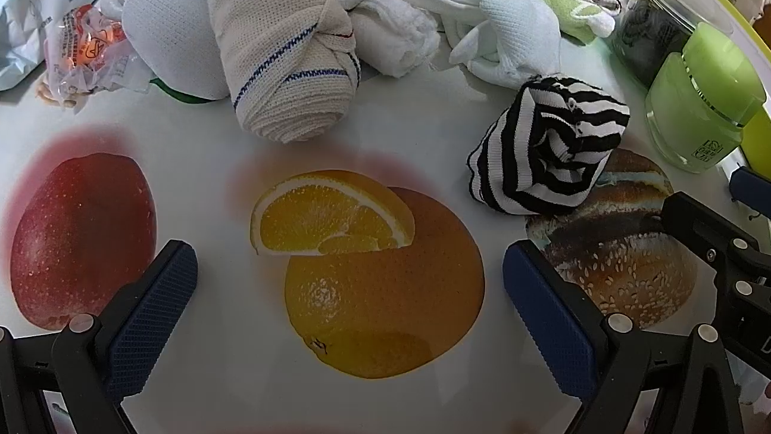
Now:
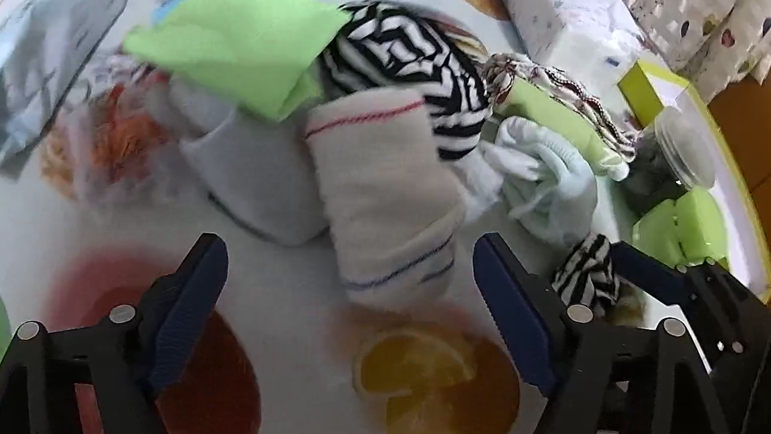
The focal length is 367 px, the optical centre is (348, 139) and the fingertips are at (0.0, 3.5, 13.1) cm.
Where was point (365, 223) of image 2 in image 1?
[231, 26]
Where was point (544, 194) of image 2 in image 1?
[480, 26]
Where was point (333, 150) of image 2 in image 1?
out of view
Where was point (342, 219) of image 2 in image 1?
[218, 32]
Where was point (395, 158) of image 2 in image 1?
out of view
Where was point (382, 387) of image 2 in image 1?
[283, 244]
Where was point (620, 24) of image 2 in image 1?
out of view
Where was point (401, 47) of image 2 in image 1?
out of view
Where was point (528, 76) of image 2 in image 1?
out of view
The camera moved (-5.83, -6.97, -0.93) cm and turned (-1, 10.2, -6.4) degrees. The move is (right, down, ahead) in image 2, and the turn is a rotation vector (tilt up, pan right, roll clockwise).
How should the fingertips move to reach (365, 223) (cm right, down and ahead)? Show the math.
Same point in image 1: (231, 26)
Lens distortion: small
Without the rotation = (231, 26) rotated by (1, -10.2, 6.4) degrees = (168, -7)
Disparity in y = -7 - 223 = -230 px
Pixels from centre = -7 - 139 = -146 px
Depth = (focal length * move down - pixels from centre * move ahead) / disparity = (367 * (-6.97) - (-146) * (-0.93)) / (-230) = (-2557.99 - 135.78) / (-230) = -2693.77 / (-230) = 11.7 cm
Right of the camera = (x - centre x) * depth / focal length = (365 - 348) * 11.7 / 367 = 0.5 cm
Down from the camera = (y - centre y) * depth / focal length = (223 - 139) * 11.7 / 367 = 2.7 cm
Offset = (right, down, depth) - fingertips = (0.5, 2.7, 11.7) - (0.0, 3.5, 13.1) = (0.5, -0.8, -1.4) cm
Between the fingers? maybe
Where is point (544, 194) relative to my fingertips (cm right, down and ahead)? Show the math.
Same point in image 1: (480, 26)
Lens distortion: too large to triangulate
Depth by eye ≈ 15.2 cm
Right of the camera ≈ 9.1 cm
Down from the camera ≈ 2.6 cm
Offset = (right, down, depth) - fingertips = (9.1, 2.6, 15.2) - (0.0, 3.5, 13.1) = (9.1, -0.9, 2.1) cm
Between the fingers? no
